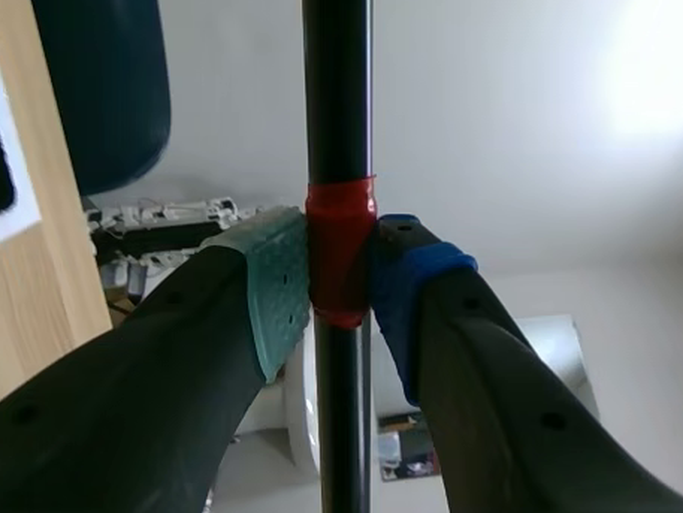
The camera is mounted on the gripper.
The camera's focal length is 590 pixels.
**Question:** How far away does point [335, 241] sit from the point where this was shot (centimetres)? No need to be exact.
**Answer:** approx. 12 centimetres

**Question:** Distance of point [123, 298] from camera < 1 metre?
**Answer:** no

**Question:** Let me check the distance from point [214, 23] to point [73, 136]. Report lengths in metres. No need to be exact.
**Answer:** approx. 0.89 metres

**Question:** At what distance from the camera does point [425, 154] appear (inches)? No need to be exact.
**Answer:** approx. 74 inches

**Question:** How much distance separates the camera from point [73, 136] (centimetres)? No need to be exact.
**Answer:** approx. 61 centimetres

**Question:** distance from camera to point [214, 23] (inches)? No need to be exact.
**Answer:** approx. 54 inches

